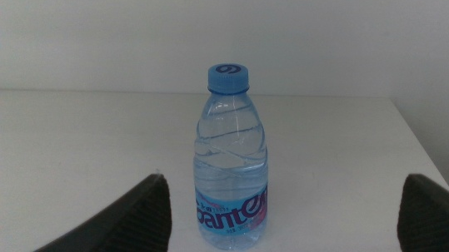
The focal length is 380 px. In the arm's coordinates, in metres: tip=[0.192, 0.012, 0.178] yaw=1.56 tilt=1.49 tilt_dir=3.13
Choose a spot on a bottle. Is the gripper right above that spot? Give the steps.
Bottle: at (231, 150)
Where the gripper would land: below the picture
Error right in the picture ≈ -0.032 m
Error up in the picture ≈ 0.171 m
Picture right, in the arm's axes = (cos(yaw), sin(yaw)) = (cos(1.56), sin(1.56)) = (0.011, 1.000)
Picture up, in the arm's axes = (-sin(yaw), cos(yaw)) = (-1.000, 0.011)
Move = error right × picture right + error up × picture up = -0.032 × (0.011, 1.000) + 0.171 × (-1.000, 0.011) = (-0.171, -0.030) m
Goal = tip + move = (0.192, 0.012) + (-0.171, -0.030) = (0.021, -0.018) m
Distance to move = √((-0.171)² + (-0.030)²) = 0.174 m
Lined up (within 0.02 m)? 0.174 ≥ 0.02, so no
